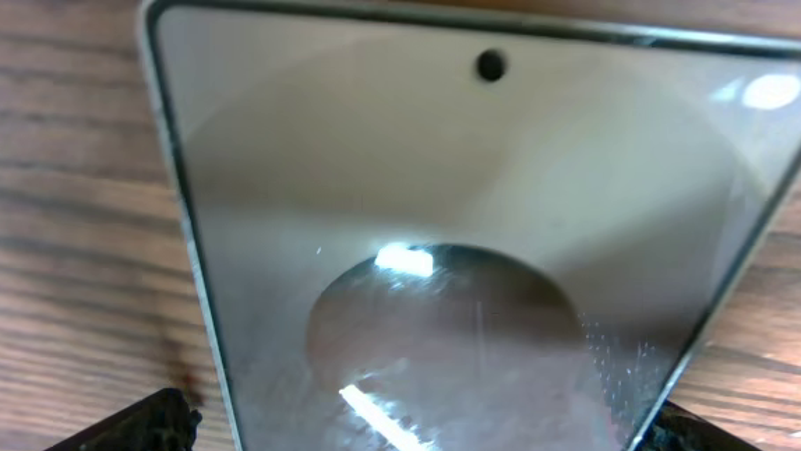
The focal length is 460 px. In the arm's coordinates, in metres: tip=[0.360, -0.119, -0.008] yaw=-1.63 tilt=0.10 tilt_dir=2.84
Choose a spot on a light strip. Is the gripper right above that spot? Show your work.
Light strip: pixel (402, 439)
Spot straight below the gripper: (406, 412)
Error right in the image: about -0.001 m
Error up in the image: about -0.005 m
Image right, in the arm's axes = (cos(yaw), sin(yaw)) = (cos(-1.63), sin(-1.63)) = (-0.059, -0.998)
Image up, in the arm's axes = (-sin(yaw), cos(yaw)) = (0.998, -0.059)
Move = error right * image right + error up * image up = -0.001 * (-0.059, -0.998) + (-0.005) * (0.998, -0.059) = (-0.005, 0.001) m
New position = tip + move = (0.360, -0.119) + (-0.005, 0.001) = (0.355, -0.118) m
Length of the move = sqrt((-0.005)^2 + 0.001^2) = 0.005 m
Lined up (within 0.02 m)? 0.005 < 0.02, so yes
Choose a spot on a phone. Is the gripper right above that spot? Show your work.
Phone: pixel (483, 183)
Spot straight below the gripper: (406, 412)
Error right in the image: about 0.011 m
Error up in the image: about 0.053 m
Image right, in the arm's axes = (cos(yaw), sin(yaw)) = (cos(-1.63), sin(-1.63)) = (-0.059, -0.998)
Image up, in the arm's axes = (-sin(yaw), cos(yaw)) = (0.998, -0.059)
Move = error right * image right + error up * image up = 0.011 * (-0.059, -0.998) + 0.053 * (0.998, -0.059) = (0.052, -0.014) m
New position = tip + move = (0.360, -0.119) + (0.052, -0.014) = (0.412, -0.133) m
Length of the move = sqrt(0.052^2 + (-0.014)^2) = 0.054 m
Lined up (within 0.02 m)? 0.054 >= 0.02, so no
